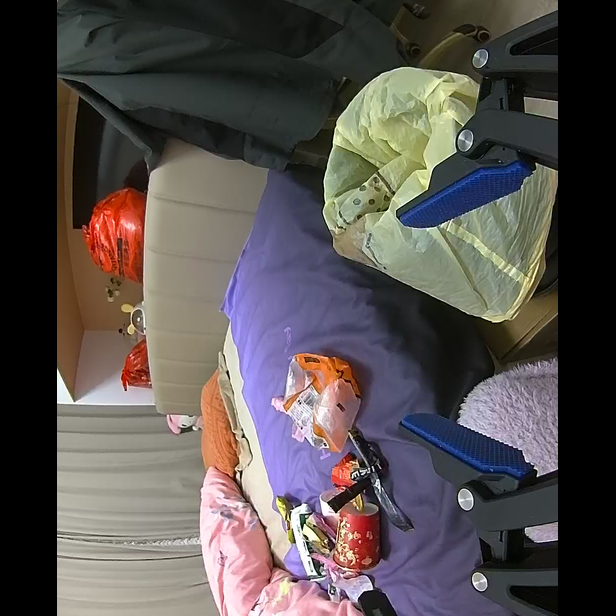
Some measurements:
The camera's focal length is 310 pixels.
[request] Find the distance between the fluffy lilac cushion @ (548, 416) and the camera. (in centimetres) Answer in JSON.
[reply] {"result_cm": 19.3}
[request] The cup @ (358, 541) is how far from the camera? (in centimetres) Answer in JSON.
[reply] {"result_cm": 30.7}
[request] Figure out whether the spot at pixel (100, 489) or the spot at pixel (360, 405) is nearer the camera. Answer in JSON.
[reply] {"result": "spot at pixel (360, 405)"}
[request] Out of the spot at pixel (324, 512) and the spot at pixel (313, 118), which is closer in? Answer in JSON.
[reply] {"result": "spot at pixel (324, 512)"}
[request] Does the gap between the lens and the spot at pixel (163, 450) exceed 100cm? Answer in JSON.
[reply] {"result": true}
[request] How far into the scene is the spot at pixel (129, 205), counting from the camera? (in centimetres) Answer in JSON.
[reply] {"result_cm": 91.0}
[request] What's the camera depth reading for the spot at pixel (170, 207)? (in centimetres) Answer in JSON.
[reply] {"result_cm": 81.9}
